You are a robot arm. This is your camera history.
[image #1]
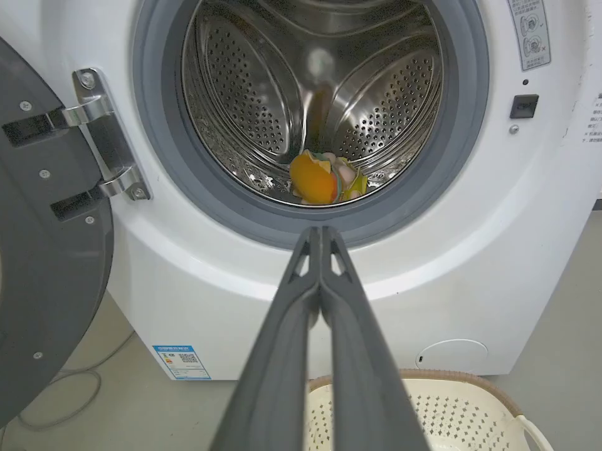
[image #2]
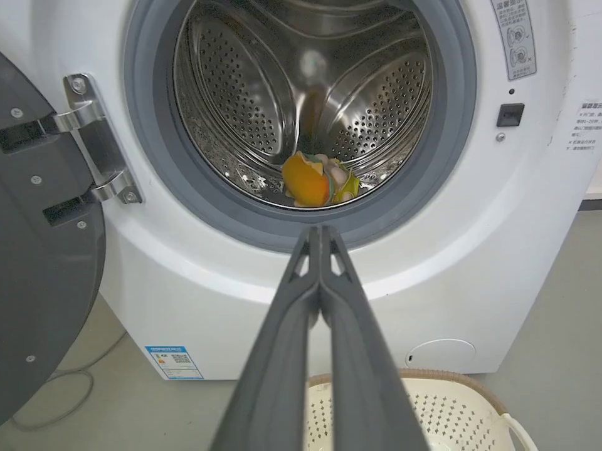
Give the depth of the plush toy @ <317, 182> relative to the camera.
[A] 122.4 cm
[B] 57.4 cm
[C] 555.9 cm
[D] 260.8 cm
B
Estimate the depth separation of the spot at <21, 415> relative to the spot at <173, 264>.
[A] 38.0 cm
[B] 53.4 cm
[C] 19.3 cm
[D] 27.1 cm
C
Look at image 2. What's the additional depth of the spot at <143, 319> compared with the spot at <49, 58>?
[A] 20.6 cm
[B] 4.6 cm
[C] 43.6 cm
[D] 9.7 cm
A
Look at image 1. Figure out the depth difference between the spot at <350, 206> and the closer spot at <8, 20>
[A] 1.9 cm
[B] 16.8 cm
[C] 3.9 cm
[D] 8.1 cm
B
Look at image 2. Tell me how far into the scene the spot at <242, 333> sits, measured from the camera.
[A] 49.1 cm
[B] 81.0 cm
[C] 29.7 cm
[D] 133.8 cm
A
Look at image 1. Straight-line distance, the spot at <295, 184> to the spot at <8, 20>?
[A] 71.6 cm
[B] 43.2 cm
B
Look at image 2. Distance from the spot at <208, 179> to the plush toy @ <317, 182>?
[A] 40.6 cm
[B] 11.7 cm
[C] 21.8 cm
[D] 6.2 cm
C
